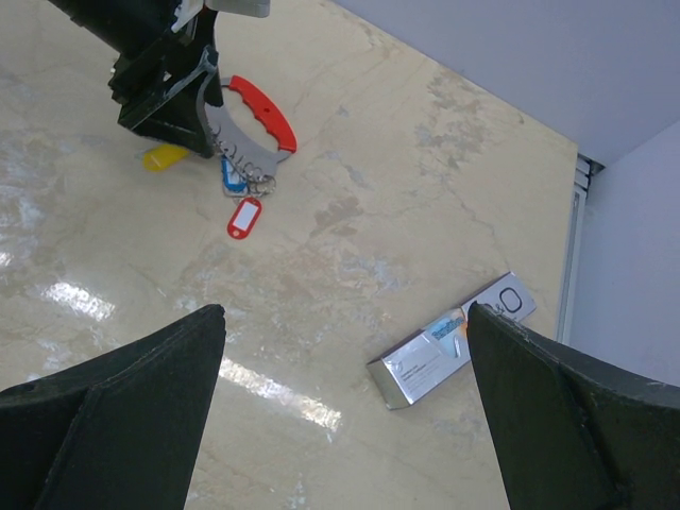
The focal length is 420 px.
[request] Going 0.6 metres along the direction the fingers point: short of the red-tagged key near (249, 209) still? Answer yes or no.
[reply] no
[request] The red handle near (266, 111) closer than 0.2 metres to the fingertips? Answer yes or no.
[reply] no
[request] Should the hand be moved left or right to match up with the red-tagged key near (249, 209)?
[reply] left
